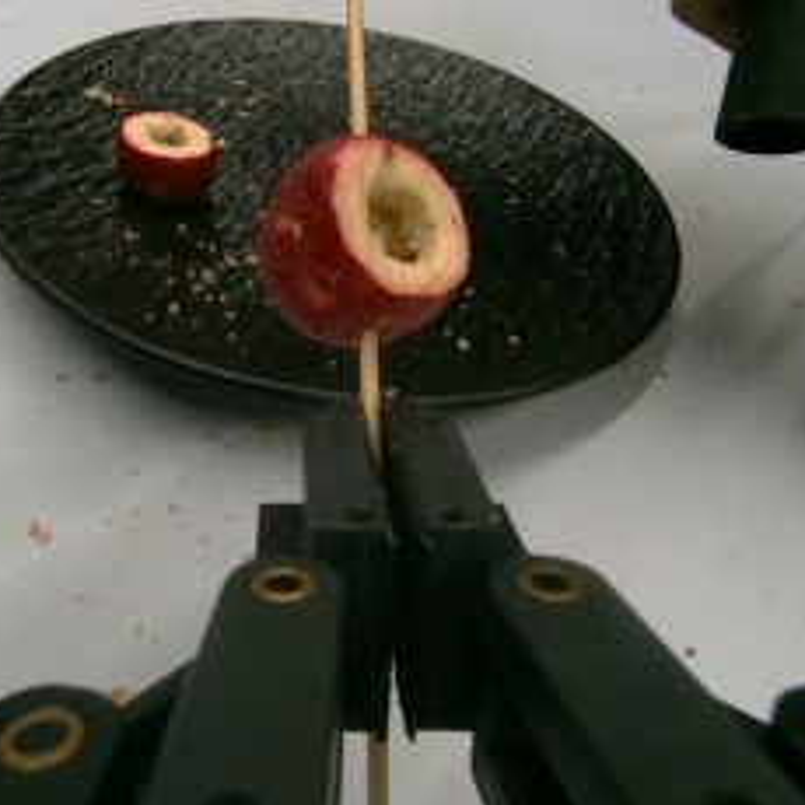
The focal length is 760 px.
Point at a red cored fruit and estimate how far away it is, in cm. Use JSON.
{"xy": [362, 236], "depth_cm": 8.5}
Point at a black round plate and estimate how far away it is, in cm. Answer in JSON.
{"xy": [148, 267], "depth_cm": 19.8}
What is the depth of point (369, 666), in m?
0.08
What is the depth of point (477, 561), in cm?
7.5
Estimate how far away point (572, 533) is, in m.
0.17
